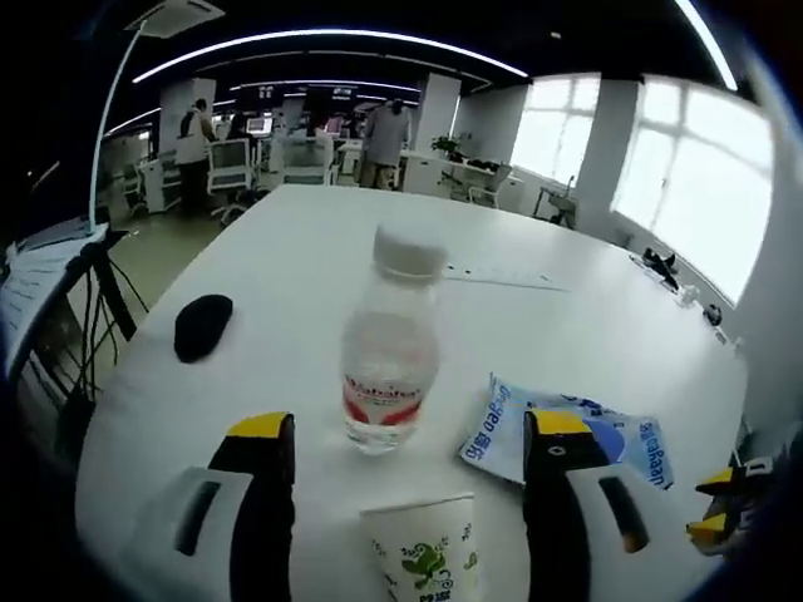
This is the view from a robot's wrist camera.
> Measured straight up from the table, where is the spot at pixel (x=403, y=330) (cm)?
roughly 13.5 cm
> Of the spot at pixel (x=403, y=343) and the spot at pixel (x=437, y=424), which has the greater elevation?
the spot at pixel (x=403, y=343)
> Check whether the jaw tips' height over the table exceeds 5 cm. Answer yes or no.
yes
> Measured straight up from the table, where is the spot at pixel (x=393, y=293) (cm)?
roughly 15.2 cm
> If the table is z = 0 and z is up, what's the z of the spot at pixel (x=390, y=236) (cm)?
roughly 17.5 cm
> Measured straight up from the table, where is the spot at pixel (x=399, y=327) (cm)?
roughly 13.6 cm
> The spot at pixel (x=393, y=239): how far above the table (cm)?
roughly 17.4 cm
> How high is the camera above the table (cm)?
roughly 21.3 cm
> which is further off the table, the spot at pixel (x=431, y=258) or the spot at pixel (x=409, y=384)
the spot at pixel (x=431, y=258)
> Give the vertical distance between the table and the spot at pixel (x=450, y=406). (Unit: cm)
roughly 0.0 cm
